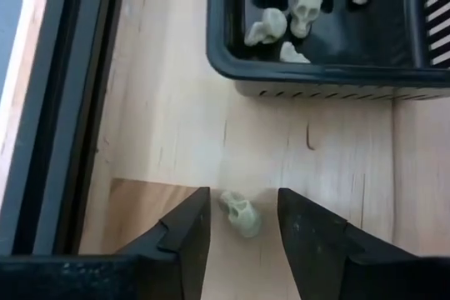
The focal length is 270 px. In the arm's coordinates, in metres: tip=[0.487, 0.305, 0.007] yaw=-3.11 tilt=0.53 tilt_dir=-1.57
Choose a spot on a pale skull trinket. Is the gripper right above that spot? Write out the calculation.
Pale skull trinket: at (241, 213)
Where the gripper would land: (245, 199)
Offset right in the image ~ -0.001 m
Offset up in the image ~ -0.005 m
Image right, in the arm's axes = (cos(yaw), sin(yaw)) = (cos(-3.11), sin(-3.11)) = (-1.000, -0.032)
Image up, in the arm's axes = (-sin(yaw), cos(yaw)) = (0.032, -1.000)
Move = offset right * image right + offset up * image up = -0.001 * (-1.000, -0.032) + (-0.005) * (0.032, -1.000) = (0.001, 0.005) m
New position = tip + move = (0.487, 0.305) + (0.001, 0.005) = (0.488, 0.310) m
Distance to move = sqrt(0.001**2 + 0.005**2) = 0.005 m
Lined up (within 0.02 m)? 0.005 < 0.02, so yes
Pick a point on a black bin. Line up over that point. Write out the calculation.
Black bin: at (327, 71)
Where the gripper would land: (245, 199)
Offset right in the image ~ 0.016 m
Offset up in the image ~ 0.031 m
Image right, in the arm's axes = (cos(yaw), sin(yaw)) = (cos(-3.11), sin(-3.11)) = (-1.000, -0.032)
Image up, in the arm's axes = (-sin(yaw), cos(yaw)) = (0.032, -1.000)
Move = offset right * image right + offset up * image up = 0.016 * (-1.000, -0.032) + 0.031 * (0.032, -1.000) = (-0.015, -0.032) m
New position = tip + move = (0.487, 0.305) + (-0.015, -0.032) = (0.472, 0.273) m
Distance to move = sqrt((-0.015)**2 + (-0.032)**2) = 0.035 m
Lined up before the move (within 0.02 m)? 0.035 >= 0.02, so no
